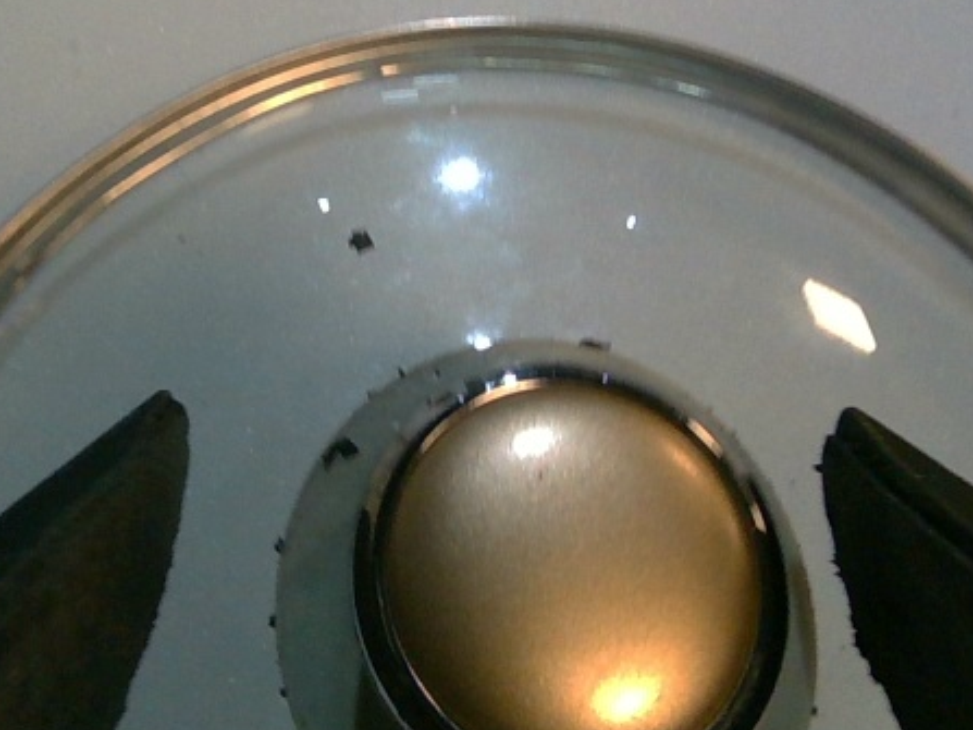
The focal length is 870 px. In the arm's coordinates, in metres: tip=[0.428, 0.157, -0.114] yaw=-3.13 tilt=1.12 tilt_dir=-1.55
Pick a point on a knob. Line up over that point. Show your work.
Knob: at (575, 572)
Where the gripper would land: (499, 429)
Error right in the image ≈ 0.006 m
Error up in the image ≈ -0.019 m
Image right, in the arm's axes = (cos(yaw), sin(yaw)) = (cos(-3.13), sin(-3.13)) = (-1.000, -0.012)
Image up, in the arm's axes = (-sin(yaw), cos(yaw)) = (0.012, -1.000)
Move = error right × image right + error up × image up = 0.006 × (-1.000, -0.012) + (-0.019) × (0.012, -1.000) = (-0.006, 0.019) m
Goal = tip + move = (0.428, 0.157) + (-0.006, 0.019) = (0.422, 0.176) m
Length of the move = √((-0.006)² + 0.019²) = 0.01992 m
Already lined up (within 0.02 m)? 0.01992 < 0.02, so yes
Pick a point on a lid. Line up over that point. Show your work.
Lid: at (166, 277)
Where the gripper would land: (499, 429)
Error right in the image ≈ -0.061 m
Error up in the image ≈ 0.053 m
Image right, in the arm's axes = (cos(yaw), sin(yaw)) = (cos(-3.13), sin(-3.13)) = (-1.000, -0.012)
Image up, in the arm's axes = (-sin(yaw), cos(yaw)) = (0.012, -1.000)
Move = error right × image right + error up × image up = -0.061 × (-1.000, -0.012) + 0.053 × (0.012, -1.000) = (0.062, -0.052) m
Goal = tip + move = (0.428, 0.157) + (0.062, -0.052) = (0.490, 0.105) m
Length of the move = √(0.062² + (-0.052)²) = 0.081 m
Already lined up (within 0.02 m)? 0.081 ≥ 0.02, so no
